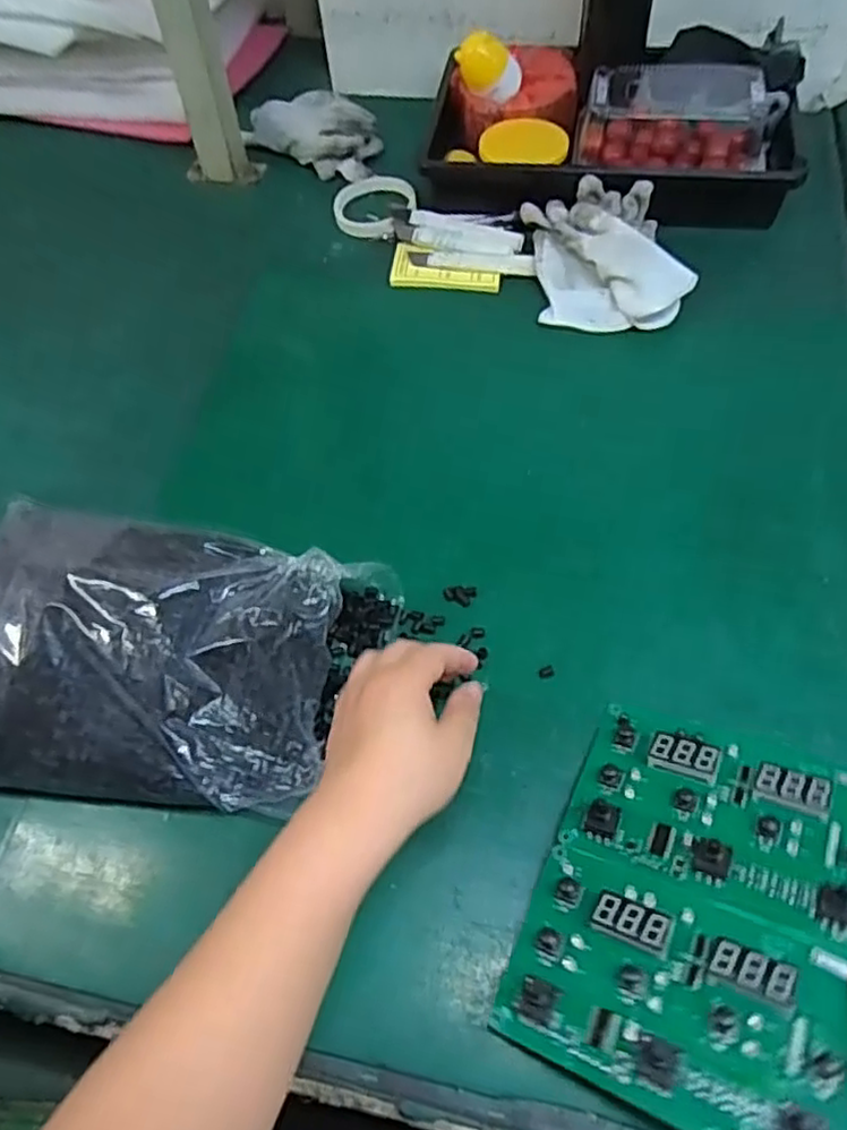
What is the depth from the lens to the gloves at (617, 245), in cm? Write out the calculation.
Edges: (535, 277), (698, 277)
Physical span parallel to the image plane ≈ 15.3 cm
Span in pixels = 698 - 535 = 163 px
Focal length ≈ 750 px
Distance from the camera = focal length × physical span / span in pixels = 750 × 15.3 / 163 = 70.4 cm
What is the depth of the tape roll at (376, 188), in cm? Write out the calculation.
Edges: (332, 207), (416, 207)
Physical span parallel to the image plane ≈ 8.9 cm
Span in pixels = 416 - 332 = 84 px
Distance from the camera = focal length × physical span / span in pixels = 750 × 8.9 / 84 = 79.5 cm
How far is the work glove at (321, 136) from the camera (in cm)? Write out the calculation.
Edges: (250, 113), (369, 170)
Physical span parallel to the image plane ≈ 15.1 cm
Span in pixels = √((369 - 250)² + (170 - 113)²) = 132 px
Distance from the camera = focal length × physical span / span in pixels = 750 × 15.1 / 132 = 85.8 cm
